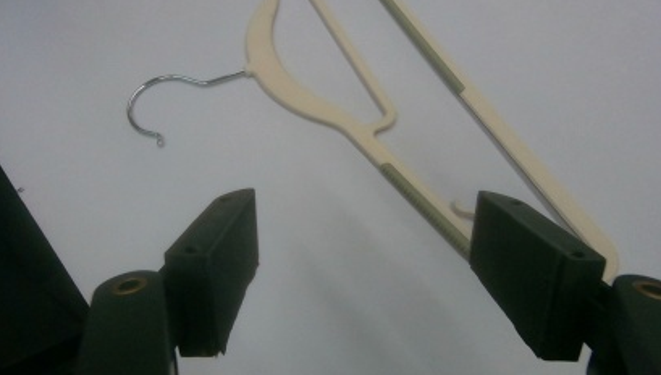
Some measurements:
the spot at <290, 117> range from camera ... 222 millimetres
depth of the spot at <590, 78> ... 244 millimetres
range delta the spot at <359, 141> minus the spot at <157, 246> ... 29 millimetres
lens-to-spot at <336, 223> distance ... 192 millimetres
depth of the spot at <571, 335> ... 71 millimetres
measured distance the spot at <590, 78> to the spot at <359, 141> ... 175 millimetres
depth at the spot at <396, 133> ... 218 millimetres
